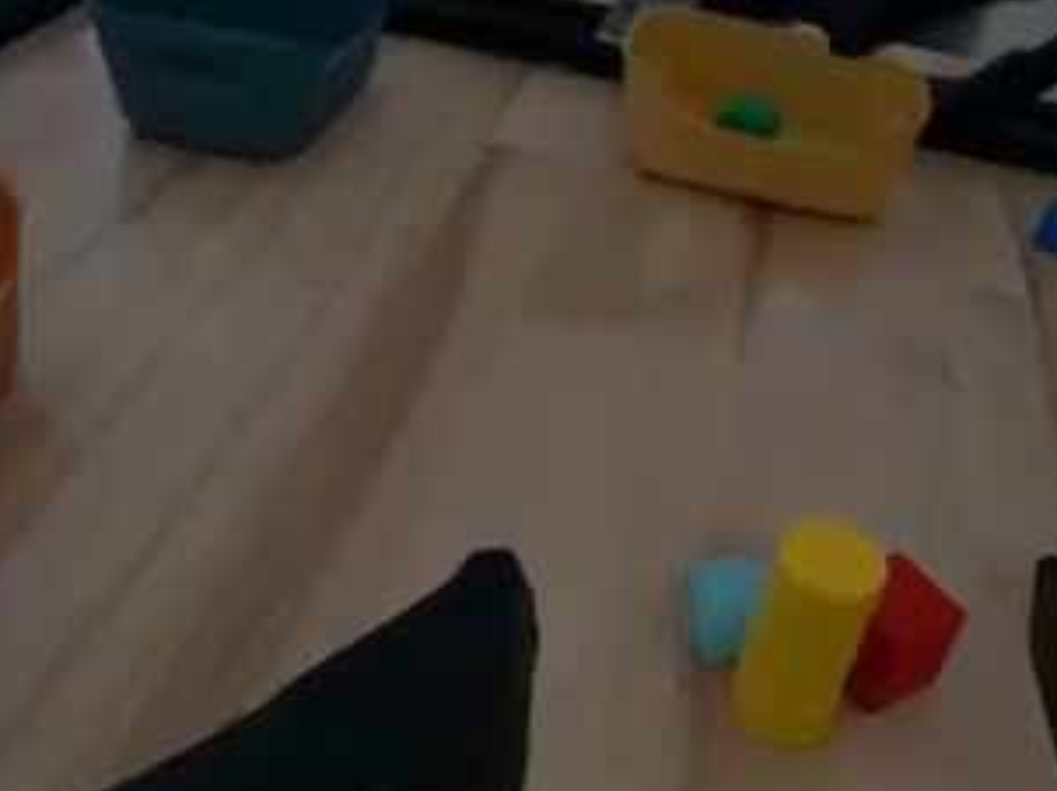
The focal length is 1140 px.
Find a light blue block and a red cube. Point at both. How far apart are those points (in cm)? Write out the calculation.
Light blue block: pixel (726, 586), depth ≈ 32.9 cm
Red cube: pixel (918, 617), depth ≈ 31.6 cm
Difference in the image plane ≈ 5.4 cm
Depth difference = 32.9 - 31.6 = 1.3 cm
Straight-line distance = √(difference in the image plane² + depth difference²) = √(5.4² + 1.3²) = 5.6 cm
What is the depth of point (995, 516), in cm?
40.7
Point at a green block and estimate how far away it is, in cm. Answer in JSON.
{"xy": [747, 110], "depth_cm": 58.7}
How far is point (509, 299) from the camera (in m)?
0.462
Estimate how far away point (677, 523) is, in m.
0.374
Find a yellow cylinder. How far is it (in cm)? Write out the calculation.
Location: (824, 582)
Edges: (757, 616), (856, 652)
Apparent span = √((856 - 757)² + (652 - 616)²) = 105 px
Actual span ≈ 2.7 cm
Distance = focal length · actual span / apparent span = 1140 · 2.7 / 105 = 29.3 cm
